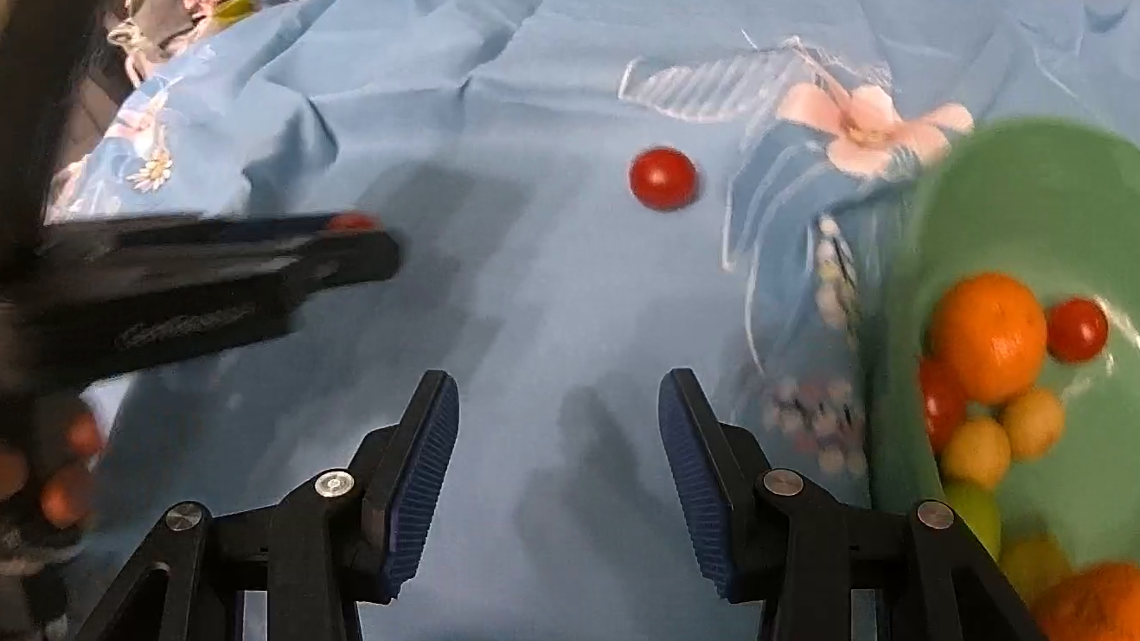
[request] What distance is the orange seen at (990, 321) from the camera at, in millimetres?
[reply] about 130 millimetres
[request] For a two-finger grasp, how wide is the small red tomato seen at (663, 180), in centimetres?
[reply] about 3.0 centimetres
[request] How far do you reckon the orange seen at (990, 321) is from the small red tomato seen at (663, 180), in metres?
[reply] about 0.141 metres
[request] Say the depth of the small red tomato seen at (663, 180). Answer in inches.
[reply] about 8.7 inches
